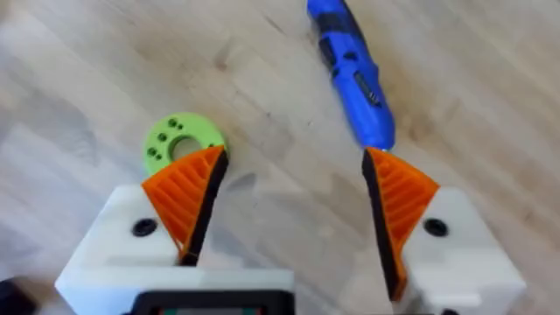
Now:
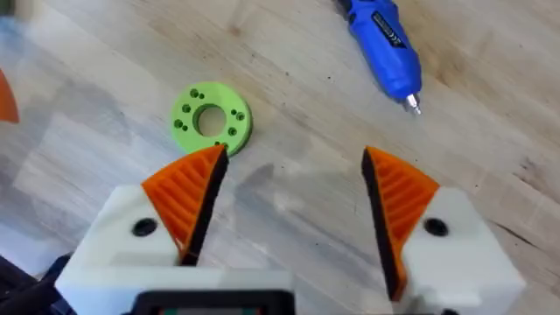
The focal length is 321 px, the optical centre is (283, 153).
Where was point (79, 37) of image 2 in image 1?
[56, 49]
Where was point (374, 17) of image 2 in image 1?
[355, 76]
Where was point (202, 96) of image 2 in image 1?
[180, 127]
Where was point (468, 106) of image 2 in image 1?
[433, 166]
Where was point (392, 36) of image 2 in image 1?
[370, 96]
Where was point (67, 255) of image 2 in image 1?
[6, 282]
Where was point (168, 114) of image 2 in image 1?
[142, 141]
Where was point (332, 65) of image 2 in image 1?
[312, 112]
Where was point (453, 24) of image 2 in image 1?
[426, 89]
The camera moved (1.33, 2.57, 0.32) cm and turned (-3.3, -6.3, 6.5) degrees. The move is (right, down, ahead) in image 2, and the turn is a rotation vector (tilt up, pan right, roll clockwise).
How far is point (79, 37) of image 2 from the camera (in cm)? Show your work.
Match in image 1: (56, 49)
Lens distortion: small
Corrected for the turn = (56, 49) rotated by (3.3, 6.3, -6.5) degrees = (91, 60)
Shift in y = 60 − 37 = 23 px
Pixels from centre = 60 − 153 = -93 px
Depth = (focal length × move down − pixels from centre × move ahead) / shift = (321 × 2.57 − (-93) × 0.32) / 23 = (824.97 − (-29.76)) / 23 = 854.73 / 23 = 37.2 cm
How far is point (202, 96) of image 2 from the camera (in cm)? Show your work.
Match in image 1: (180, 127)
Lens distortion: small
Corrected for the turn = (180, 127) rotated by (3.3, 6.3, -6.5) degrees = (214, 119)
Shift in y = 119 − 96 = 23 px
Pixels from centre = 119 − 153 = -34 px
Depth = (focal length × move down − pixels from centre × move ahead) / shift = (321 × 2.57 − (-34) × 0.32) / 23 = (824.97 − (-10.88)) / 23 = 835.85 / 23 = 36.3 cm
